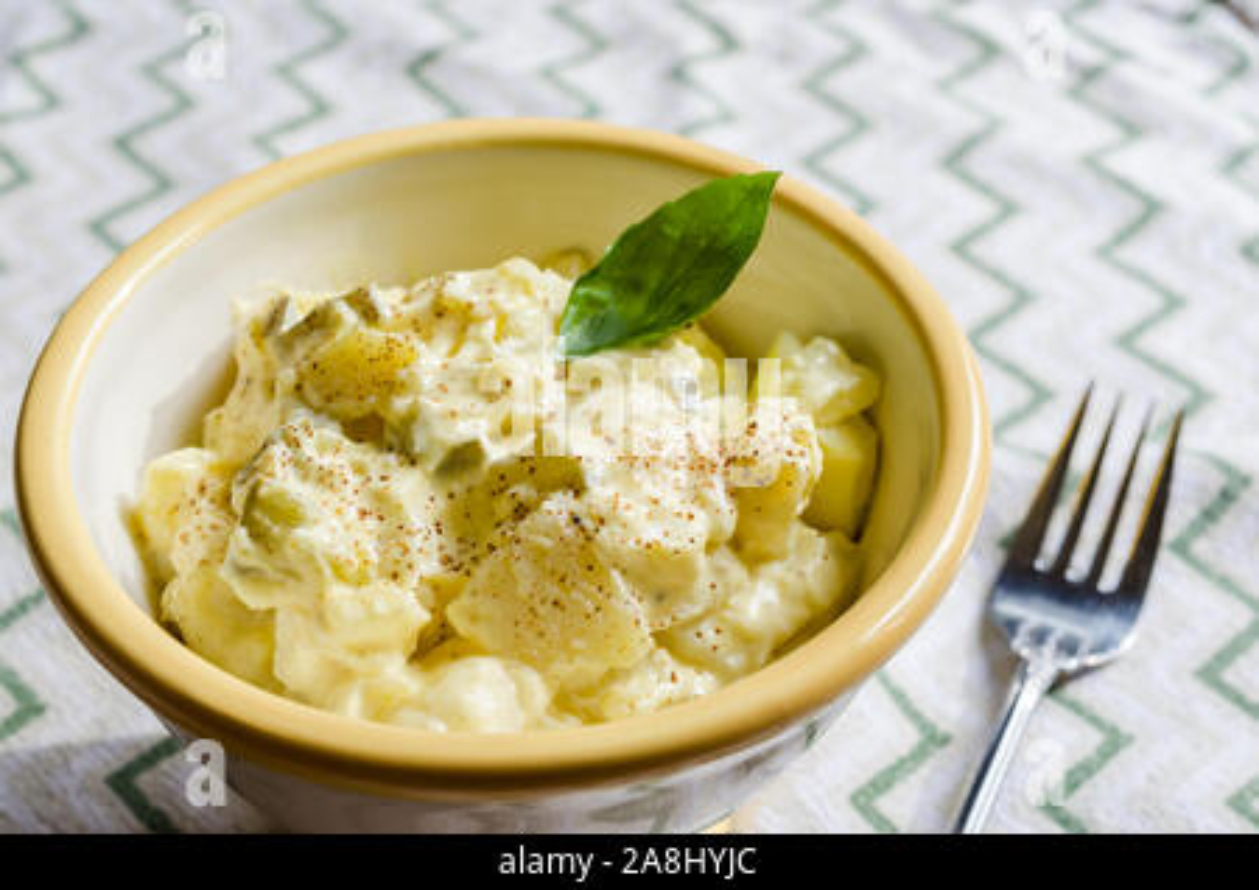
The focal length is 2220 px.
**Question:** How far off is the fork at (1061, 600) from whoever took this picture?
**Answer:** 15.4 in

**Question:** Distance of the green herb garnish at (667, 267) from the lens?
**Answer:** 13.3 in

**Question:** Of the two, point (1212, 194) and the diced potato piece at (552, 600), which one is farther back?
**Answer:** Point (1212, 194)

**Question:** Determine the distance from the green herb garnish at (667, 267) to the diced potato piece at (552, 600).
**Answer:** 2.4 in

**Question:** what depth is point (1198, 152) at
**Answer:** 19.7 in

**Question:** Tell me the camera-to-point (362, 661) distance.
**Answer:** 11.9 in

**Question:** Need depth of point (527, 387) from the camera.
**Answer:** 12.8 in

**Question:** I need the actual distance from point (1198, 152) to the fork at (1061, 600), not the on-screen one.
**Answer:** 6.0 in

